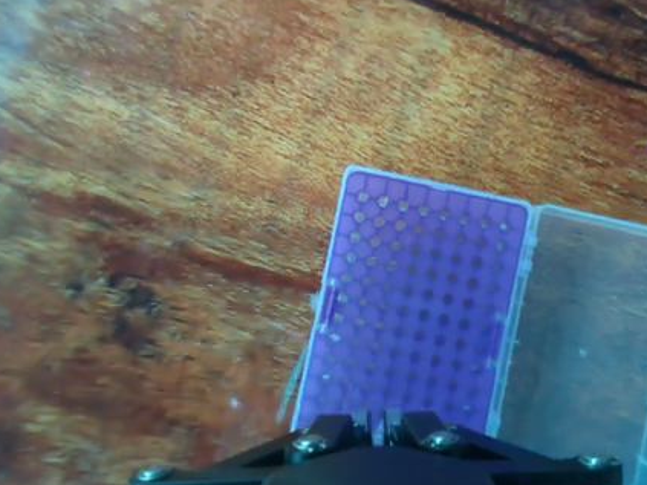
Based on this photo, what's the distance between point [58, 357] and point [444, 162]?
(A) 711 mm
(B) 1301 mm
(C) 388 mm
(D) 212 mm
D
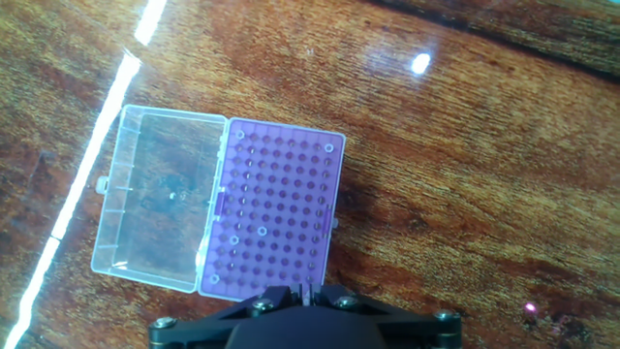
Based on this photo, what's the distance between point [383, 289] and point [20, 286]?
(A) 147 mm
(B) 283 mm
B
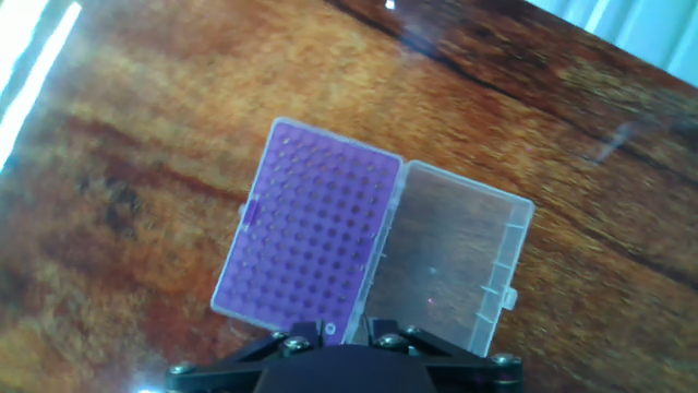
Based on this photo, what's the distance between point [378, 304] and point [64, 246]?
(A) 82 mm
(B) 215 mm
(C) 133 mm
B
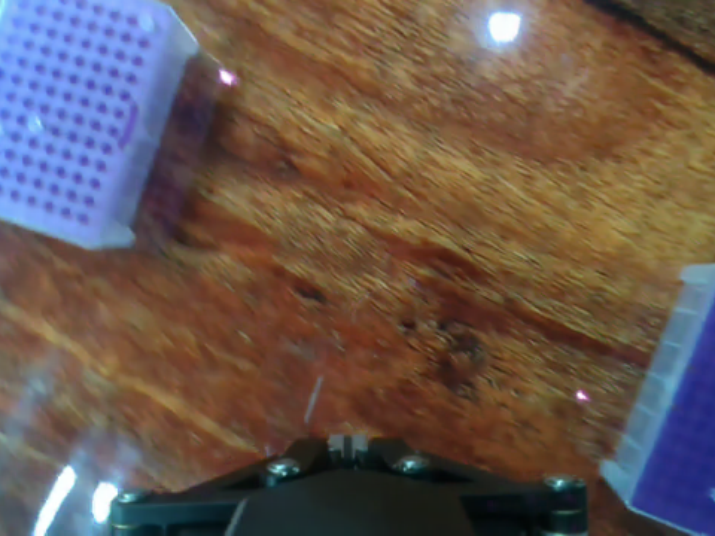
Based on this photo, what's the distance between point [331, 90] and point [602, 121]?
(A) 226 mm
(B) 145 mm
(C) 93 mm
B
